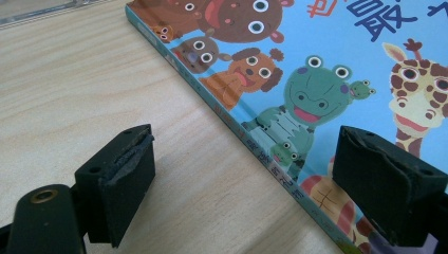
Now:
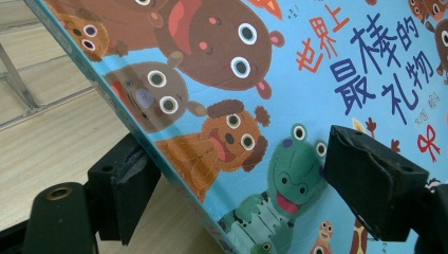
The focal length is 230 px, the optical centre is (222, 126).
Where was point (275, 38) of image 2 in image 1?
moved
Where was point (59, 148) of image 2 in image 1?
[103, 41]
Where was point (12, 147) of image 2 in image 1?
[57, 34]
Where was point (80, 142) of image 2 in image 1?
[124, 39]
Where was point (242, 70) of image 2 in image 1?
moved
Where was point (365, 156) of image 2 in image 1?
on the gripper
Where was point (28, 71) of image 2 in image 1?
out of view
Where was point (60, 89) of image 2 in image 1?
out of view
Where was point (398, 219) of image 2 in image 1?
on the gripper
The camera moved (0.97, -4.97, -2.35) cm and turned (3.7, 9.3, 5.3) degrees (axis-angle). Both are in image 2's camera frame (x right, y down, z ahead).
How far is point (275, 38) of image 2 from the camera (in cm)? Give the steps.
Same point in image 1: it moved, so can't triangulate
Depth by eye: about 9.7 cm
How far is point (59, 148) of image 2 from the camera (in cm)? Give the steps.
Same point in image 1: (103, 41)
Lens distortion: small
Corrected for the turn = (103, 41) rotated by (-3.7, -9.3, -5.3) degrees = (47, 63)
Shift in y = 63 - 148 = -85 px
Pixels from centre = 63 - 126 = -63 px
Depth = (focal length * move down - pixels from centre * move ahead) / shift = (230 * (-4.97) - (-63) * (-2.35)) / (-85) = (-1143.1 - 148.05) / (-85) = -1291.15 / (-85) = 15.2 cm
